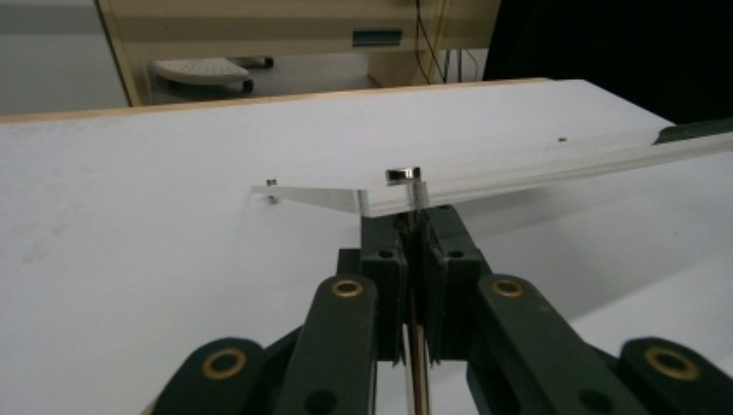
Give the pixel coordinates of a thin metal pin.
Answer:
(417,201)

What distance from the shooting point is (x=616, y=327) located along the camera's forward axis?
0.229 m

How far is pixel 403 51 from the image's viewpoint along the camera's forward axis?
5.008 feet

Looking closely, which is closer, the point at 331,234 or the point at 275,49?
the point at 331,234

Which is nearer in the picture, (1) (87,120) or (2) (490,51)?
(1) (87,120)

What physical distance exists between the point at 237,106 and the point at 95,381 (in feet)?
0.971

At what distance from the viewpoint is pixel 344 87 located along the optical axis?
76.22 inches

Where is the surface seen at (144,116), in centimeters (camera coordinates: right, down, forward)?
(-21.7, -8.9, 36.4)

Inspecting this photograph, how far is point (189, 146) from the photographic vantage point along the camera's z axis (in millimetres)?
333

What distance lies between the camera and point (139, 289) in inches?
8.46

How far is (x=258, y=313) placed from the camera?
0.692ft

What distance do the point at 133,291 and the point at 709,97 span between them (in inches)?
46.82

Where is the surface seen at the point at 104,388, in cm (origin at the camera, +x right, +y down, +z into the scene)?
(-12.2, 8.4, 17.2)

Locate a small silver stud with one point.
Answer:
[401,175]

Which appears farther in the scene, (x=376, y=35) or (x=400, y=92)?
(x=376, y=35)

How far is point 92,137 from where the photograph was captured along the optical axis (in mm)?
329

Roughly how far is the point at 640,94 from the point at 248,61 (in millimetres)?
1779

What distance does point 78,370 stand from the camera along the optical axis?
17.7 centimetres

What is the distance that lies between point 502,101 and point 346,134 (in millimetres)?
234
